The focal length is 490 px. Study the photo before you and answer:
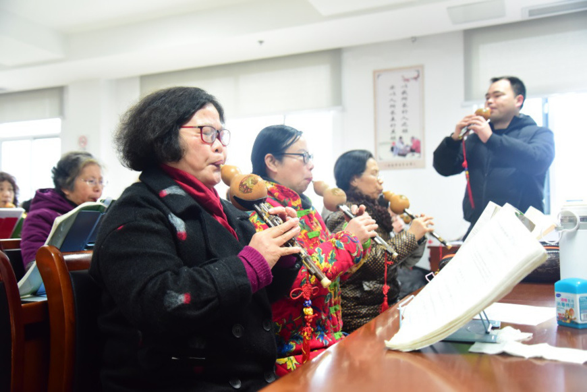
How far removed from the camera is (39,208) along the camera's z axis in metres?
2.62

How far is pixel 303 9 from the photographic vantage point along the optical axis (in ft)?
14.5

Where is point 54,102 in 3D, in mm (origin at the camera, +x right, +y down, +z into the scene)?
(-3071, -1208, 6320)

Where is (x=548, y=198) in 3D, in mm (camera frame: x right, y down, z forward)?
(2211, 18, 4262)

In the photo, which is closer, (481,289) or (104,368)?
(481,289)

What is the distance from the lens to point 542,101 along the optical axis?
437cm

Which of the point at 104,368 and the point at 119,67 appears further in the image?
the point at 119,67

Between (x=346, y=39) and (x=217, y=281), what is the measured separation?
4.17m

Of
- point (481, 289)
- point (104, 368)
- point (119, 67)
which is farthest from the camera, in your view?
point (119, 67)

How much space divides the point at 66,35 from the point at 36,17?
39 cm

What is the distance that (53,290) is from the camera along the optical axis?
42.5 inches

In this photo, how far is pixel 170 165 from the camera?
1188mm

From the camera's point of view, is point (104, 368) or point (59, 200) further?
point (59, 200)

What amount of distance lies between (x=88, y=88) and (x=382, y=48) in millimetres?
3584

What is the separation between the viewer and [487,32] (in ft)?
14.6

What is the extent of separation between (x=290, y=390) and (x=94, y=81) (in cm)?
608

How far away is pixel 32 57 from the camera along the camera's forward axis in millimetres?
5473

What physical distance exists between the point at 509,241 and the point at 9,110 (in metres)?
7.31

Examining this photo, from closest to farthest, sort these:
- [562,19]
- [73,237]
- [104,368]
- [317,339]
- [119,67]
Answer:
[104,368]
[317,339]
[73,237]
[562,19]
[119,67]

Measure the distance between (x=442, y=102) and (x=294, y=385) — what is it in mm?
4328

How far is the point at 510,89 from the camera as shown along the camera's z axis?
8.52 feet

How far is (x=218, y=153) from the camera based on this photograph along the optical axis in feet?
4.00

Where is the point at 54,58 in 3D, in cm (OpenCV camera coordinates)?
(-269, -155, 552)
